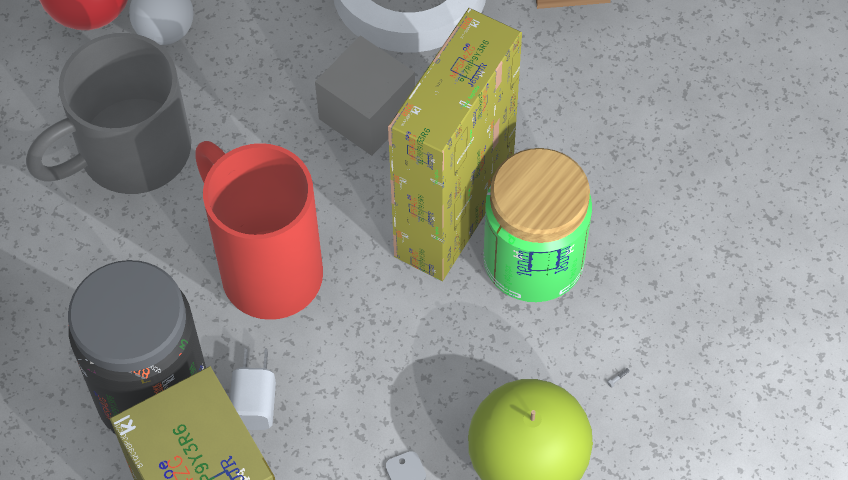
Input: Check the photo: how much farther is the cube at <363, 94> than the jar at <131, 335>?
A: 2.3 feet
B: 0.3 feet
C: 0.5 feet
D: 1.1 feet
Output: C
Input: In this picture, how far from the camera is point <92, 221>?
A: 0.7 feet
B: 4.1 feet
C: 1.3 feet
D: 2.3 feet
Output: B
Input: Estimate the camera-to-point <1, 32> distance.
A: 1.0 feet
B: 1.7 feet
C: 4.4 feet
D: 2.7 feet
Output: C
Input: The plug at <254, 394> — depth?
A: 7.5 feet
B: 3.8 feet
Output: B
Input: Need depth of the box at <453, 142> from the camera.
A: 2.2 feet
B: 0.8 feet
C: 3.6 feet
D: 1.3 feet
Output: C
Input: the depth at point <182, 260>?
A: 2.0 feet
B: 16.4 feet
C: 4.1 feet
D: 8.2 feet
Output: C
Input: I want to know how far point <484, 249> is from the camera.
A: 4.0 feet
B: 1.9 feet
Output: A
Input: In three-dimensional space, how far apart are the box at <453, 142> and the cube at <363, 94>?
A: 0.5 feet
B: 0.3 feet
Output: A
